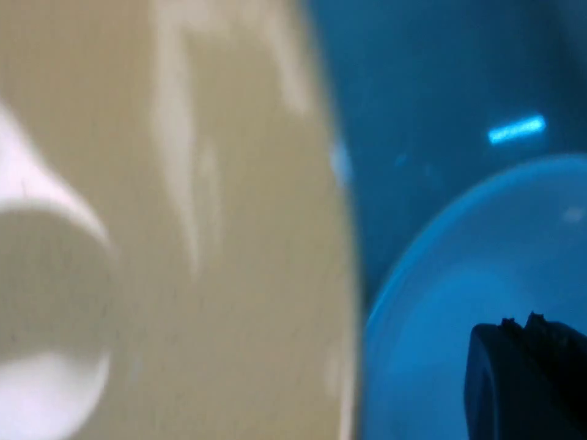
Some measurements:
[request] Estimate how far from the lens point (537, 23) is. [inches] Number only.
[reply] 10.2
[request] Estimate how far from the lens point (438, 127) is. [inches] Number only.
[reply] 10.7
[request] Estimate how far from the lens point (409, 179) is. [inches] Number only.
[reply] 10.7
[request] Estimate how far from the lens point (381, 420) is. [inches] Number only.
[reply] 7.6
